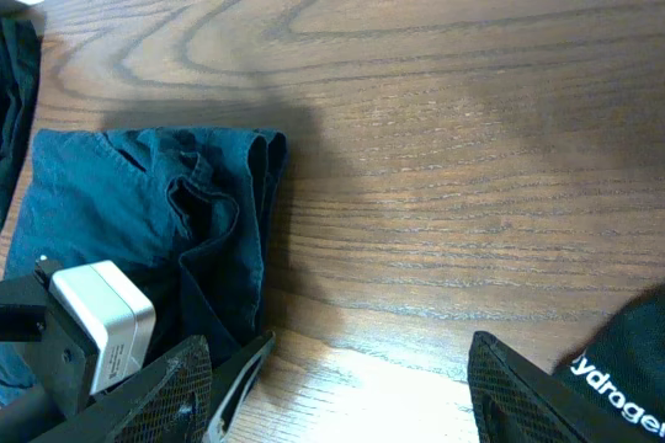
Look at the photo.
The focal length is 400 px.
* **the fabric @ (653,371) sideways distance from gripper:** Right 5.4 in
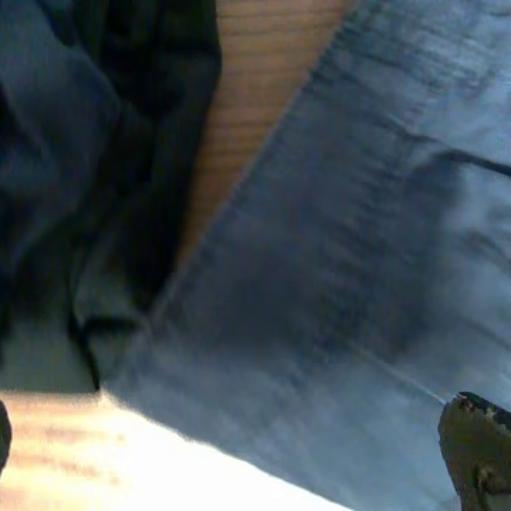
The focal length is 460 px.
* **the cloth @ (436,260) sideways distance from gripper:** Right 3.1 in
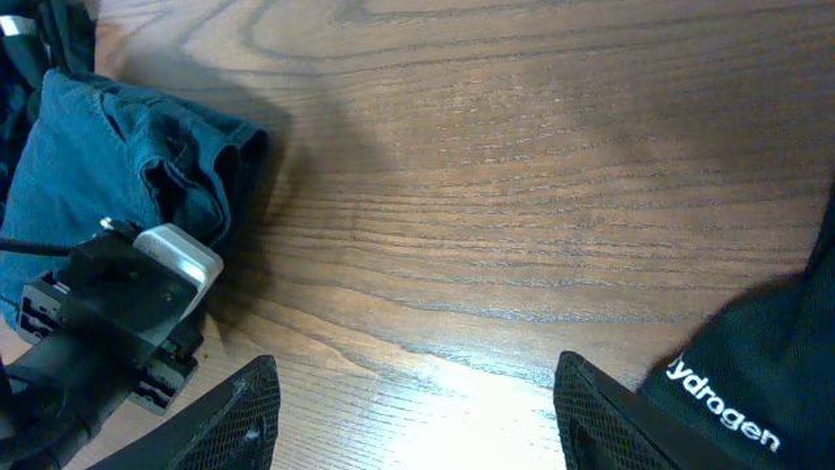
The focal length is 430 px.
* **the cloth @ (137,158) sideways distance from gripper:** Left 6.7 in
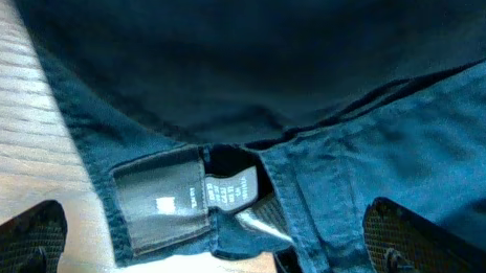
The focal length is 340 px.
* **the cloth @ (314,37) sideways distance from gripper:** Right 1.7 in
